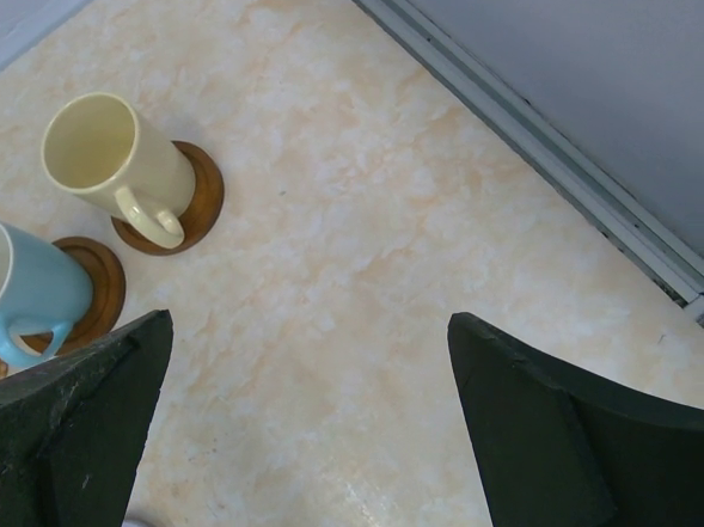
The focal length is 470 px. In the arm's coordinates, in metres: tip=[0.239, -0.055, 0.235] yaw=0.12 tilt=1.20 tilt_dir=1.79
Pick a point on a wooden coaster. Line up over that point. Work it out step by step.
Wooden coaster: at (197, 219)
Where the gripper would land: (380, 372)
Error right in the image: about -0.154 m
Error up in the image: about 0.130 m
Image right, in the arm's axes = (cos(yaw), sin(yaw)) = (cos(0.12), sin(0.12)) = (0.993, 0.120)
Image up, in the arm's axes = (-sin(yaw), cos(yaw)) = (-0.120, 0.993)
Move = error right * image right + error up * image up = -0.154 * (0.993, 0.120) + 0.130 * (-0.120, 0.993) = (-0.169, 0.111) m
Goal = tip + move = (0.239, -0.055) + (-0.169, 0.111) = (0.070, 0.056) m
Distance to move = sqrt((-0.169)^2 + 0.111^2) = 0.202 m
Lined up to begin with (within 0.02 m)? 0.202 >= 0.02, so no
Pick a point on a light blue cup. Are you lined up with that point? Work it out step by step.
Light blue cup: at (8, 285)
Where the gripper would land: (380, 372)
Error right in the image: about -0.236 m
Error up in the image: about 0.051 m
Image right, in the arm's axes = (cos(yaw), sin(yaw)) = (cos(0.12), sin(0.12)) = (0.993, 0.120)
Image up, in the arm's axes = (-sin(yaw), cos(yaw)) = (-0.120, 0.993)
Move = error right * image right + error up * image up = -0.236 * (0.993, 0.120) + 0.051 * (-0.120, 0.993) = (-0.240, 0.022) m
Goal = tip + move = (0.239, -0.055) + (-0.240, 0.022) = (-0.001, -0.033) m
Distance to move = sqrt((-0.240)^2 + 0.022^2) = 0.241 m
Lined up (within 0.02 m)? 0.241 >= 0.02, so no
